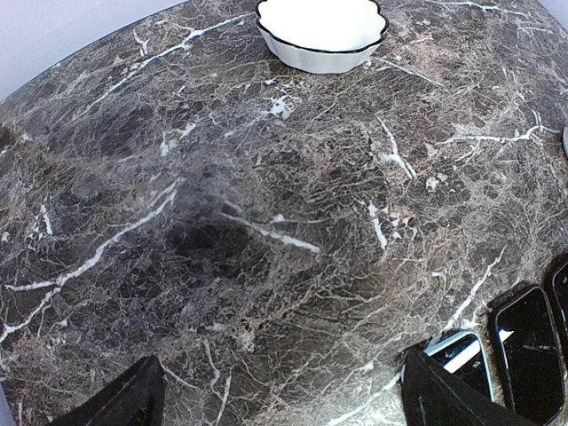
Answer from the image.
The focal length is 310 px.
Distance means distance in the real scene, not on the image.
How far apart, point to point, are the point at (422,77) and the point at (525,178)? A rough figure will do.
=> 16 centimetres
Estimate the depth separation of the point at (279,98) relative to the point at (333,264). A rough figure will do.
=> 5 centimetres
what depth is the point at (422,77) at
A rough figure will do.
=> 29 centimetres
